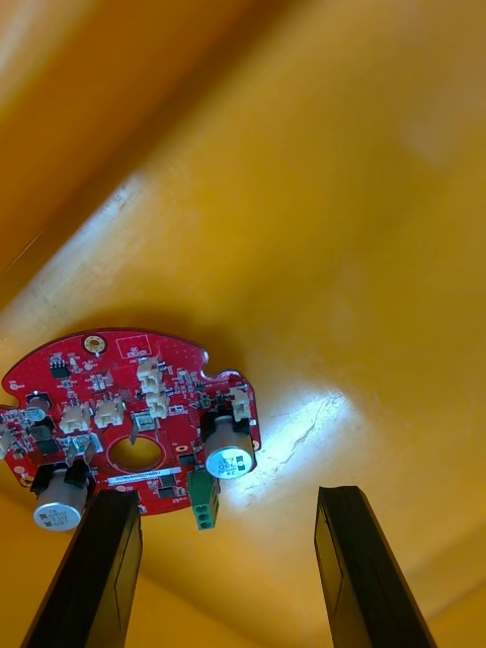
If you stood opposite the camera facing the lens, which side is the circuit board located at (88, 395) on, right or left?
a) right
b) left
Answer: a) right
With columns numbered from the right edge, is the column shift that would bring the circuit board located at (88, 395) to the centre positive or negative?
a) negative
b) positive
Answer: a) negative
